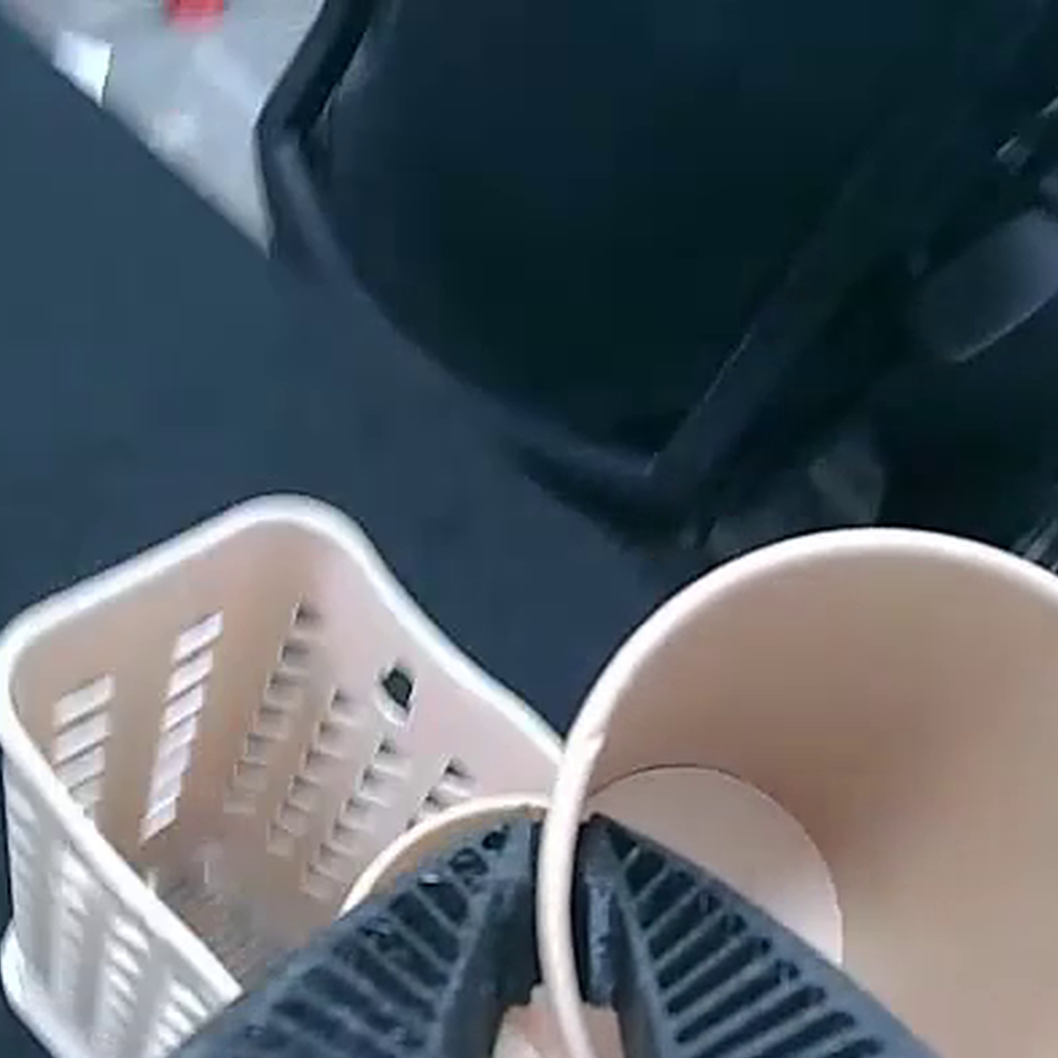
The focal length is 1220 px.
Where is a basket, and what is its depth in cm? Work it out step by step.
Location: (238, 712)
Opposite edges: (11, 899), (415, 607)
Span in pixels = √((415 − 11)² + (899 − 607)²) = 498 px
Physical span ≈ 10.5 cm
Distance from the camera = focal length × physical span / span in pixels = 1220 × 10.5 / 498 = 25.7 cm
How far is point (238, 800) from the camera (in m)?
0.318
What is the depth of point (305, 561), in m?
0.249
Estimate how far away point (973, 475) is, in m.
0.917
